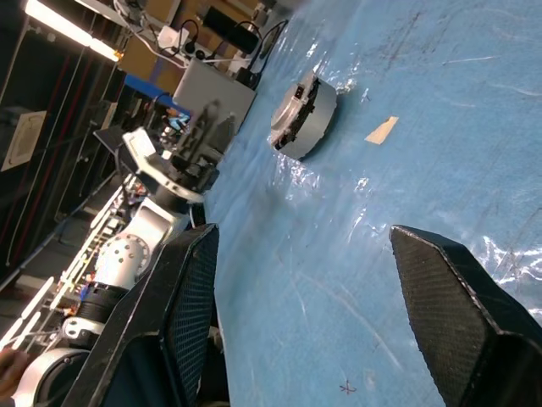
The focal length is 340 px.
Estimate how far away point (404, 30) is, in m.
0.311
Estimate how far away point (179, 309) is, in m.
0.067
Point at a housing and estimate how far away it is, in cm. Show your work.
Location: (302, 117)
Opposite edges: (282, 153), (324, 81)
Size in the image = sqrt((324 - 282)^2 + (153 - 81)^2) = 83 px
Real size ≈ 8.7 cm
Distance = focal length * real size / size in the image = 340 * 8.7 / 83 = 35.6 cm
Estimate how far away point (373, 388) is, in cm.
17.2
